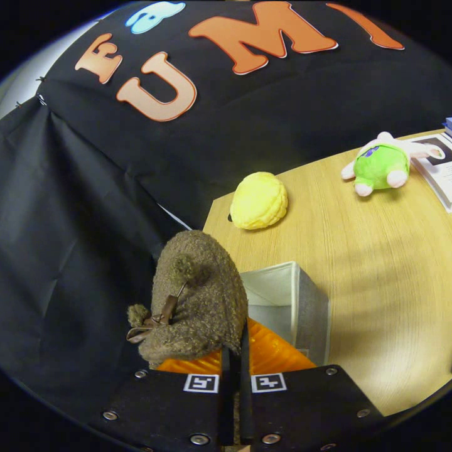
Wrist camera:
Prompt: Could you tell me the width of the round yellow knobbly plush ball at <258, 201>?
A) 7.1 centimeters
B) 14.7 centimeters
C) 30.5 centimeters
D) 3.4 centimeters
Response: B

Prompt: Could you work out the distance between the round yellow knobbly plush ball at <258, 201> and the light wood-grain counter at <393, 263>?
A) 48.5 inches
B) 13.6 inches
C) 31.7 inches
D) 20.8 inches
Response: B

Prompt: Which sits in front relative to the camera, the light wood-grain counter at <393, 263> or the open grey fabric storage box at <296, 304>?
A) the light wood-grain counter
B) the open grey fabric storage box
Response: B

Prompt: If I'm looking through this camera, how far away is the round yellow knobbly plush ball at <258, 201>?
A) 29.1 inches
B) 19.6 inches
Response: B

